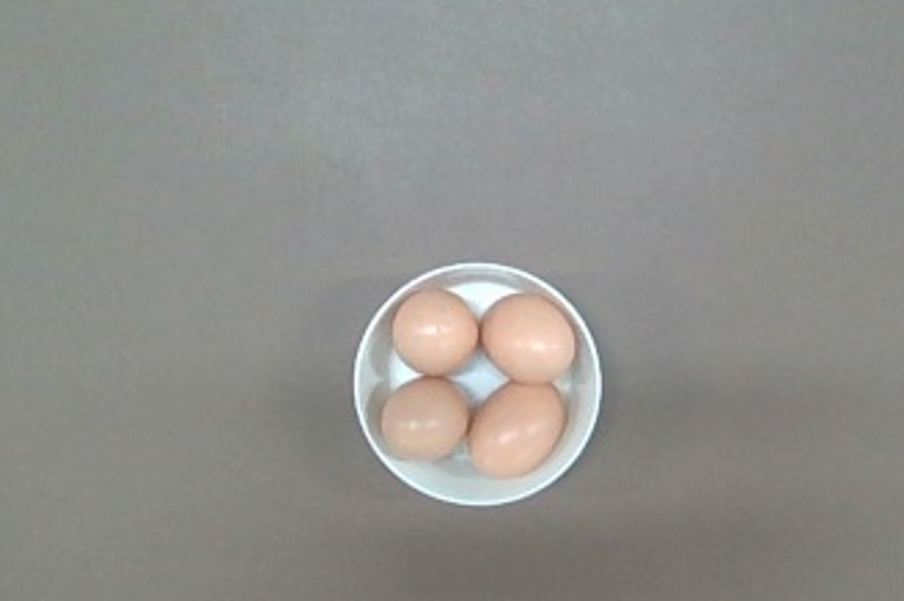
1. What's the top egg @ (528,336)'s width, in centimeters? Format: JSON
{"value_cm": 4.7}
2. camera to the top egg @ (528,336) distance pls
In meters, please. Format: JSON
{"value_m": 0.508}
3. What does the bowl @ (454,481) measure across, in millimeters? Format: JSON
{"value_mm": 121}
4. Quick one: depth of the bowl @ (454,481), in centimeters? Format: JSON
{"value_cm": 53.1}
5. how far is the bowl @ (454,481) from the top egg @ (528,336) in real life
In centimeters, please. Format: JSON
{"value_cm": 8.3}
